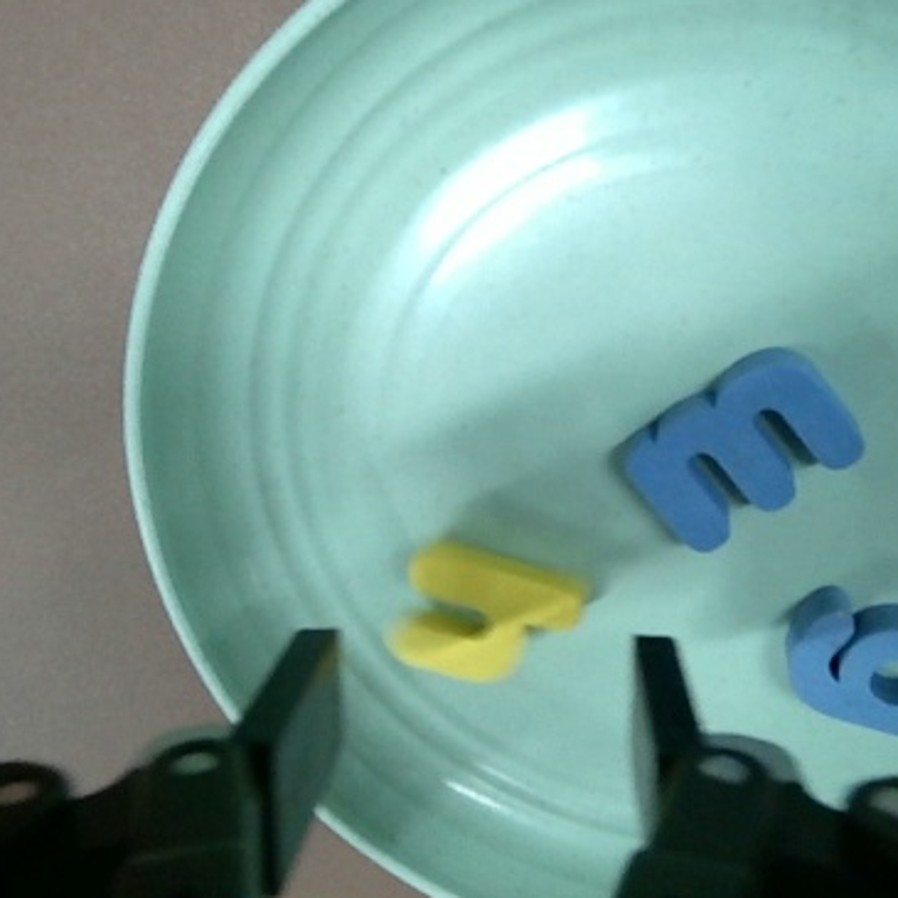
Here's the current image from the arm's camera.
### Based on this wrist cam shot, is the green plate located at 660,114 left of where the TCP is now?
No

